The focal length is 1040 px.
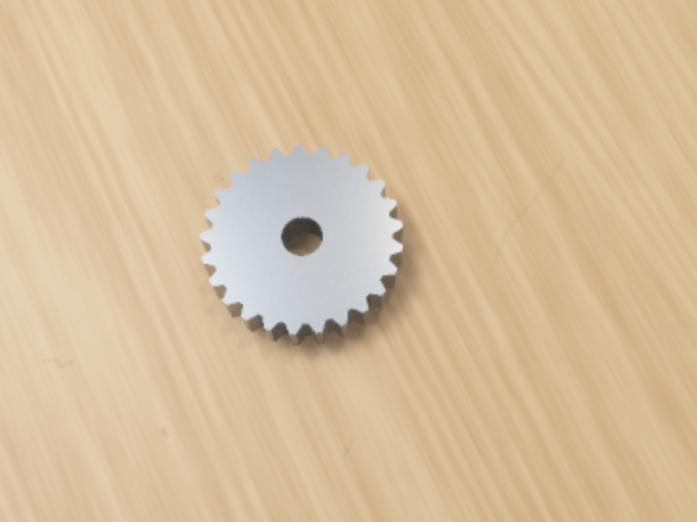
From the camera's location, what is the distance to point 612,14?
0.22m

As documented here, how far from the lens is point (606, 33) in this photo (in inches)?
8.44

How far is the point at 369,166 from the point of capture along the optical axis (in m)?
0.21

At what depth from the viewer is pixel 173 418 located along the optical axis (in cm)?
19.2

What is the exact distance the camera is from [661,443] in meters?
0.19

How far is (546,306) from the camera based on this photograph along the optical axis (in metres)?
0.20

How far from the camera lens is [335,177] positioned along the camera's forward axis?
196mm
